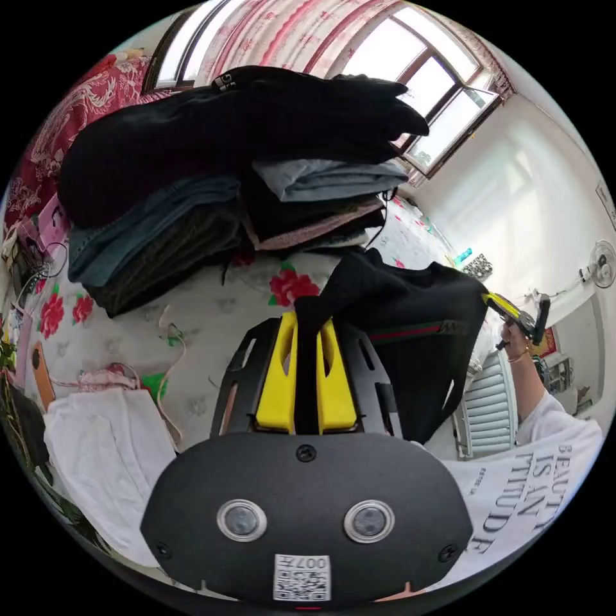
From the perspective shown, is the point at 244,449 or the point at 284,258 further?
the point at 284,258

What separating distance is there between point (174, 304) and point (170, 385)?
189 mm

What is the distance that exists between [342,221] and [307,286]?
0.702ft

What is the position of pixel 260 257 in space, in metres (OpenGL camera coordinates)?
(-0.150, 0.168, -0.518)

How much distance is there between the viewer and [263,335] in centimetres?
9.8

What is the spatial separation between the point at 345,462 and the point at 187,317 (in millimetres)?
435

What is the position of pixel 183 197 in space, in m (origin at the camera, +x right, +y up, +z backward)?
(-0.202, 0.185, -0.209)

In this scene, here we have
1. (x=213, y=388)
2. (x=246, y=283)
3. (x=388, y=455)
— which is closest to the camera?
(x=388, y=455)

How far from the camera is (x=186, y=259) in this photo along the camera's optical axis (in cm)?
31.6

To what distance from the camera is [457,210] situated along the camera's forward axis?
1443mm

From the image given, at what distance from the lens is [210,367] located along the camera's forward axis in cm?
34.0

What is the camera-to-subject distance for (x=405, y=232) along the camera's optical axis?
45.09 inches

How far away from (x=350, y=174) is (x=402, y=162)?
203.3cm

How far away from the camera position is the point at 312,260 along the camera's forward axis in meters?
0.60

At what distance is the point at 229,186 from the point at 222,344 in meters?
0.32

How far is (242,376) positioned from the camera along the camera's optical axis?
0.07m

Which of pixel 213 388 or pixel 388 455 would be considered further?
pixel 213 388

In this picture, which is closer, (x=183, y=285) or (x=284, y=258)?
(x=183, y=285)

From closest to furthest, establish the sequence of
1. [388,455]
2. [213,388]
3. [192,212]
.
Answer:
1. [388,455]
2. [192,212]
3. [213,388]

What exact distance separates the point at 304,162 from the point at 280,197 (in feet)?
0.24

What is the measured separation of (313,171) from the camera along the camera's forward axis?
9.92 inches

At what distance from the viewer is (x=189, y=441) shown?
25.3cm

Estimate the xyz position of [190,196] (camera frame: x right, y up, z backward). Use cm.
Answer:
(-19.2, 18.8, -21.7)
